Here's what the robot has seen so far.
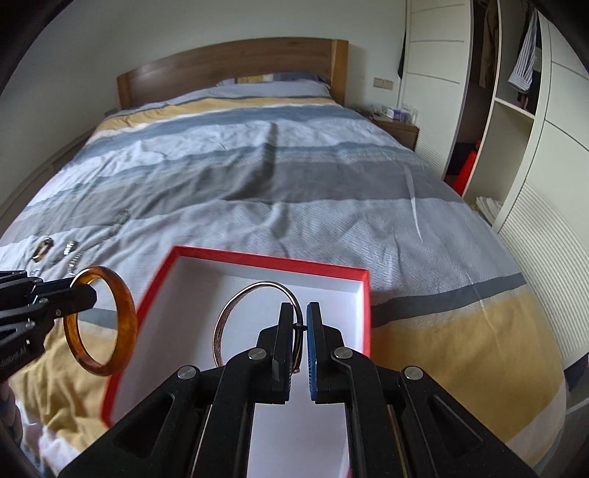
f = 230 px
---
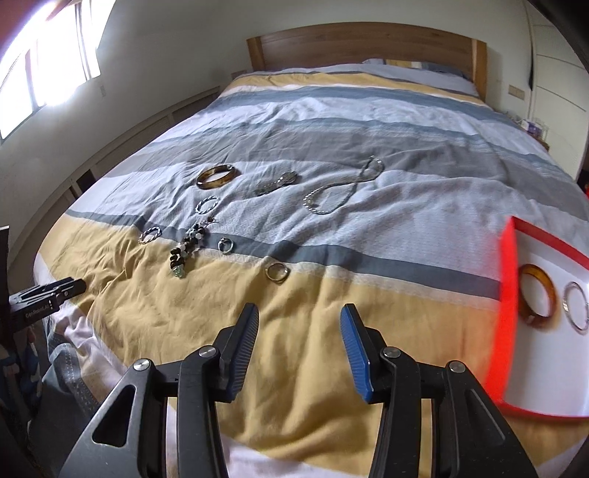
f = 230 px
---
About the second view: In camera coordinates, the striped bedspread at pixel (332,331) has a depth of 168 millimeters.
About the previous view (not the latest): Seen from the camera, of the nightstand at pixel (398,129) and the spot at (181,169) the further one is the nightstand at pixel (398,129).
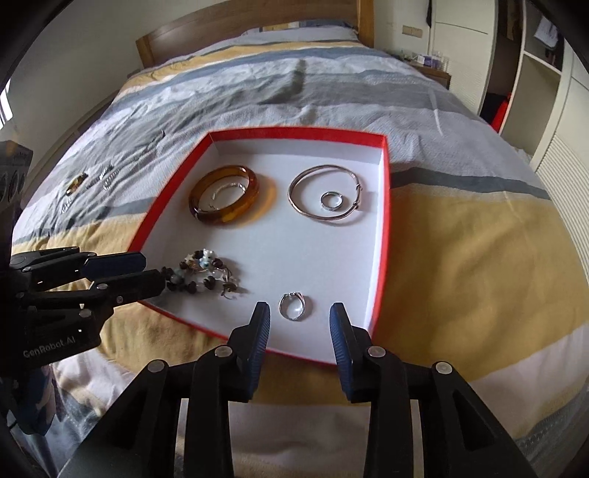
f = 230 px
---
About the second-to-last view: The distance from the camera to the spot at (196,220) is 297 millimeters.
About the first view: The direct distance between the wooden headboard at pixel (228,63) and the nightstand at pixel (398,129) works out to 1301 millimeters.
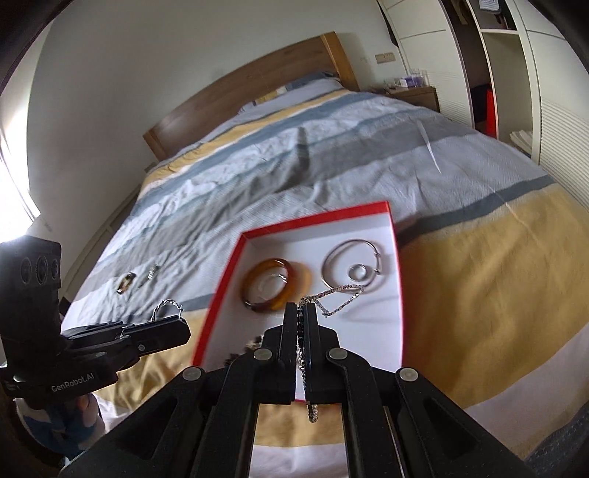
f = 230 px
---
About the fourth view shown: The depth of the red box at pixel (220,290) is 264 millimeters.
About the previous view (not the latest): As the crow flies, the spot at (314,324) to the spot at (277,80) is 516 millimeters.
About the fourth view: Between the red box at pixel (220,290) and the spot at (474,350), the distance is 273 millimeters.
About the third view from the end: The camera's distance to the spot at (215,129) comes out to 627 millimeters.
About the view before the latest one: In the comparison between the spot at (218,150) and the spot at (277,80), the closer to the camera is the spot at (218,150).
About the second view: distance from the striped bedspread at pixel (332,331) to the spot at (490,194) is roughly 299 millimeters
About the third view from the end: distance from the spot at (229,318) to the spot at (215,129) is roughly 666 millimeters
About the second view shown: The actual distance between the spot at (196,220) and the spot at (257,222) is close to 99 millimeters.
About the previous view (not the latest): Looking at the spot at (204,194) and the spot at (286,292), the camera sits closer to the spot at (286,292).
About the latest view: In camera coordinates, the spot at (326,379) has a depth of 70 millimeters.
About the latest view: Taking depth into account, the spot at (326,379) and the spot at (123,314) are 527 millimeters apart.
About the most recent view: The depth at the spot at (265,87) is 1397 millimeters.
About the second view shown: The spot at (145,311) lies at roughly 198 millimeters from the camera.
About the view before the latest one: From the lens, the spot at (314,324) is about 150 millimeters away.
